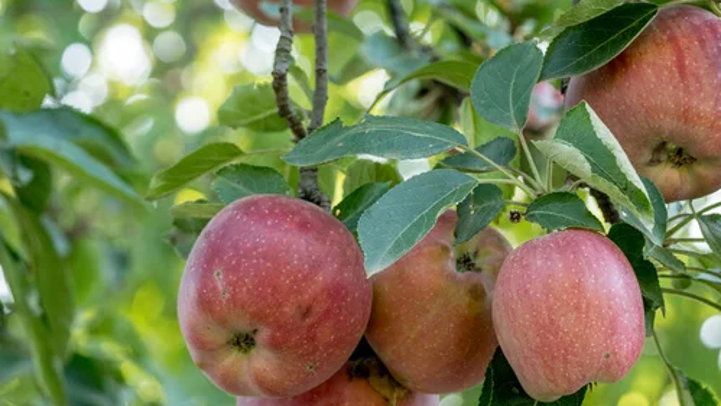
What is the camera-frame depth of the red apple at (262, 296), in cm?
111.9
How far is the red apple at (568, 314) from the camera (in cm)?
107.3
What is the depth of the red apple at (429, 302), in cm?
113.9
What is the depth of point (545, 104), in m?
1.417
